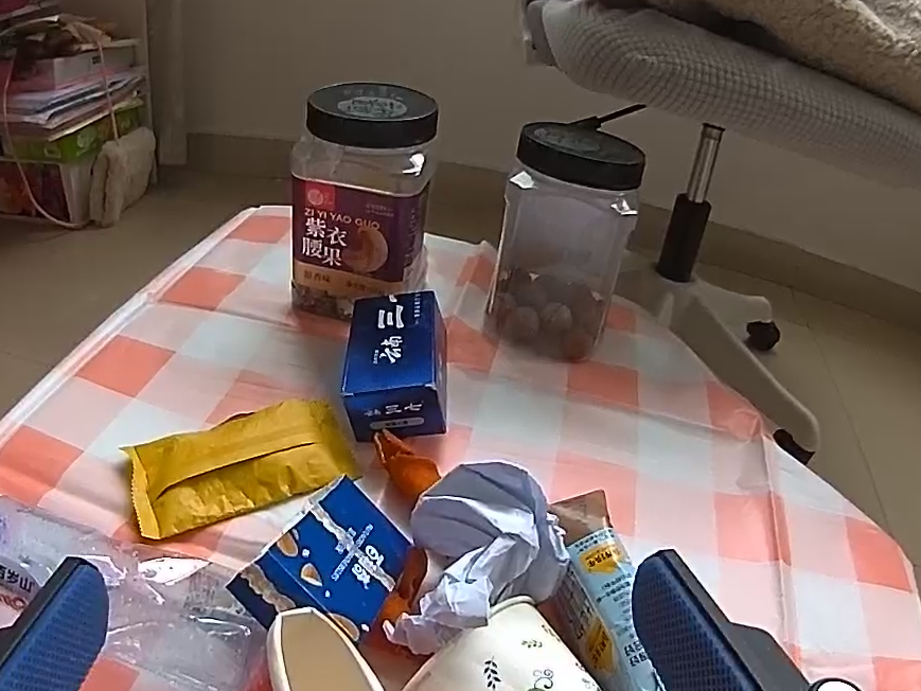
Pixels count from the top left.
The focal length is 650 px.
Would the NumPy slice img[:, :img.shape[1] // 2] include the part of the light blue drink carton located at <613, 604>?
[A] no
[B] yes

A

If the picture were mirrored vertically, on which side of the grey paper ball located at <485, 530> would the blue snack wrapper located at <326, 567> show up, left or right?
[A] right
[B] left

B

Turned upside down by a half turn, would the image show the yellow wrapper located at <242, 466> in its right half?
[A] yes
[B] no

A

